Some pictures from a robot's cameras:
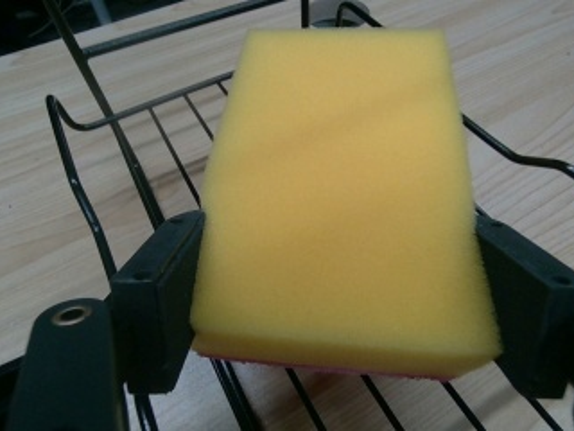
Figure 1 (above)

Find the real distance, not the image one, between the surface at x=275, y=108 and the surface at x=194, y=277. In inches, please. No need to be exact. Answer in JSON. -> {"answer_in": 2}
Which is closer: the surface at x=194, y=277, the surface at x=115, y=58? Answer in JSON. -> {"answer": "surface at x=194, y=277"}
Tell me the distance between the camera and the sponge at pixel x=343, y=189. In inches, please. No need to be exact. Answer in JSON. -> {"answer_in": 3}
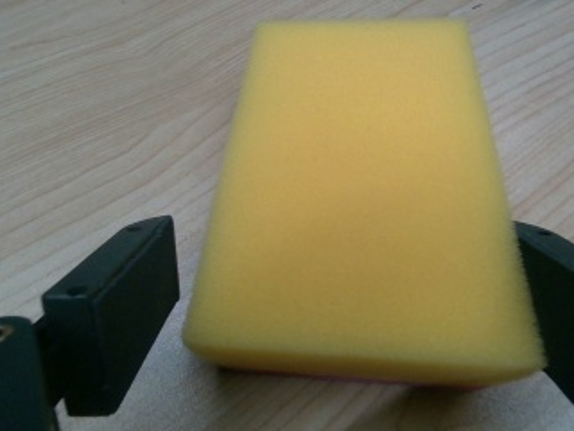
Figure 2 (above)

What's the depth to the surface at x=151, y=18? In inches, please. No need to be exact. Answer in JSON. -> {"answer_in": 8}
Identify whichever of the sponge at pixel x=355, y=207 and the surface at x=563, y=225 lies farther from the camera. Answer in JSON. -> {"answer": "surface at x=563, y=225"}
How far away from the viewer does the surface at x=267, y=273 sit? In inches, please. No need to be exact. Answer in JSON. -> {"answer_in": 3}
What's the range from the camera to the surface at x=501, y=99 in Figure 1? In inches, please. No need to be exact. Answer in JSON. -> {"answer_in": 9}
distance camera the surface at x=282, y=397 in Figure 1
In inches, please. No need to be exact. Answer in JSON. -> {"answer_in": 5}
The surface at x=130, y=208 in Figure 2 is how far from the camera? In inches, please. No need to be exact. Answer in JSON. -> {"answer_in": 5}
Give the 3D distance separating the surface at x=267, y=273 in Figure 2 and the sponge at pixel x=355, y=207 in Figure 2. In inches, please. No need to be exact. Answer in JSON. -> {"answer_in": 1}
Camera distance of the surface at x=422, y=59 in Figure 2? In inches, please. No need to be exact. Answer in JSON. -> {"answer_in": 4}
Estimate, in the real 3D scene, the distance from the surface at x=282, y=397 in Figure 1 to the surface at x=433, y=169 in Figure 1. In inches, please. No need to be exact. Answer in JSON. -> {"answer_in": 4}
